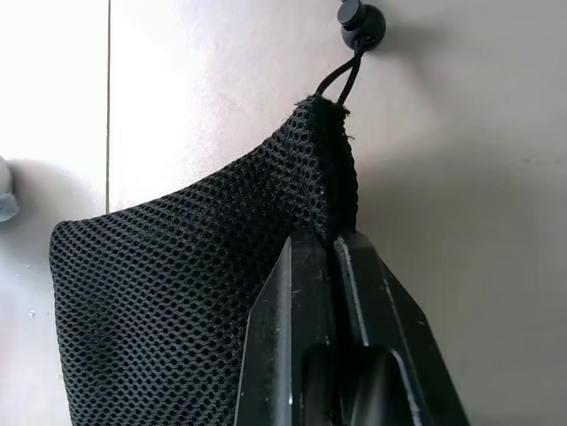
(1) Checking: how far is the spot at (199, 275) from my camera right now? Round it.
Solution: Its depth is about 11 cm.
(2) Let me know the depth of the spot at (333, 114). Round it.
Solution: I'd estimate 9 cm.
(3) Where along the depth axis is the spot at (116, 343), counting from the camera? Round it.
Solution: Approximately 14 cm.
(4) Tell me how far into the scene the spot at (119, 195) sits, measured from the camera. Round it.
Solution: It's 20 cm away.
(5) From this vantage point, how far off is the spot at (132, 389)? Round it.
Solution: That's 13 cm.
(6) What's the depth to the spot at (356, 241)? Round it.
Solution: I'd estimate 8 cm.
